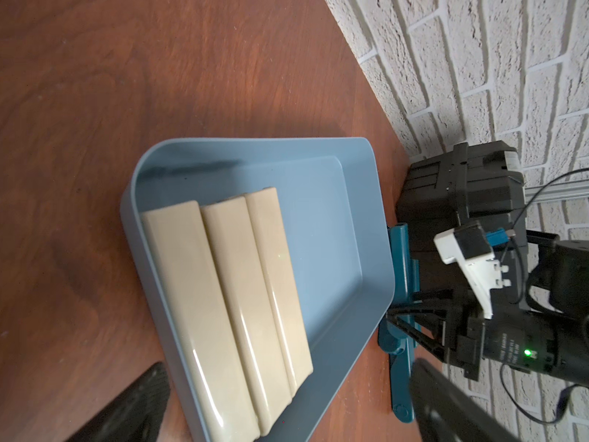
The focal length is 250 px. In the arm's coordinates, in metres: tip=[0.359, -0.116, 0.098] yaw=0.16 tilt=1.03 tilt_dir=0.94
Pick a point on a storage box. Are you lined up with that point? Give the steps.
Storage box: pixel (326, 229)
Spot straight below the gripper: (221, 342)
Error right in the picture ≈ 0.154 m
Error up in the picture ≈ 0.076 m
Picture right, in the arm's axes = (cos(yaw), sin(yaw)) = (cos(0.16), sin(0.16)) = (0.987, 0.159)
Picture up, in the arm's axes = (-sin(yaw), cos(yaw)) = (-0.159, 0.987)
Move = error right × picture right + error up × picture up = 0.154 × (0.987, 0.159) + 0.076 × (-0.159, 0.987) = (0.140, 0.099) m
New position = tip + move = (0.359, -0.116) + (0.140, 0.099) = (0.499, -0.017) m
Distance to move = √(0.140² + 0.099²) = 0.171 m
Lined up (within 0.02 m)? 0.171 ≥ 0.02, so no
